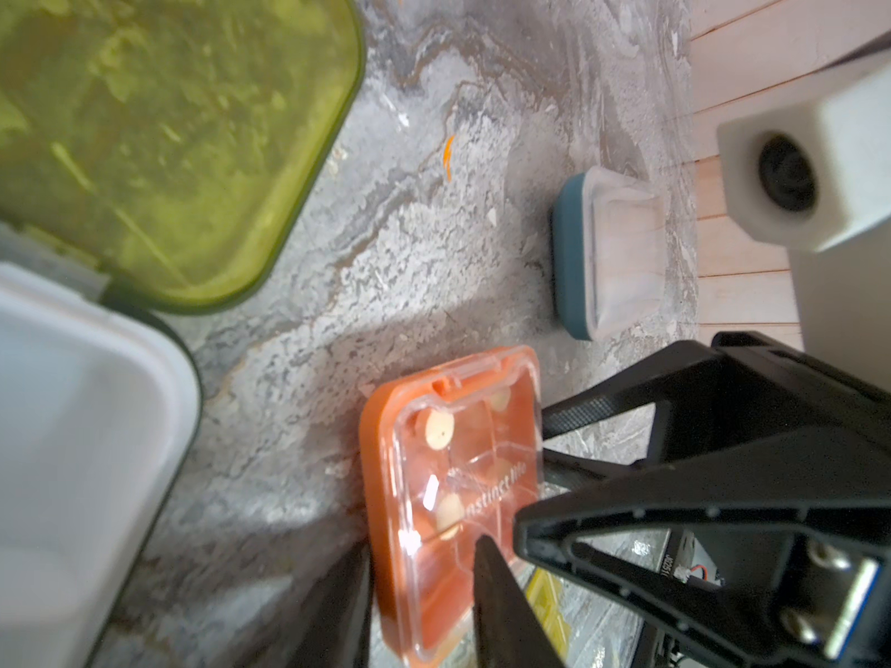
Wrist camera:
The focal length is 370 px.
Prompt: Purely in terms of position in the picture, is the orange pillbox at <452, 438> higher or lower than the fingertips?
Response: higher

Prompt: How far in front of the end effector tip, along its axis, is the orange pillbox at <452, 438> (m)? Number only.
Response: 0.019

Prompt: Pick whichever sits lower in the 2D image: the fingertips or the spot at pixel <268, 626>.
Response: the spot at pixel <268, 626>

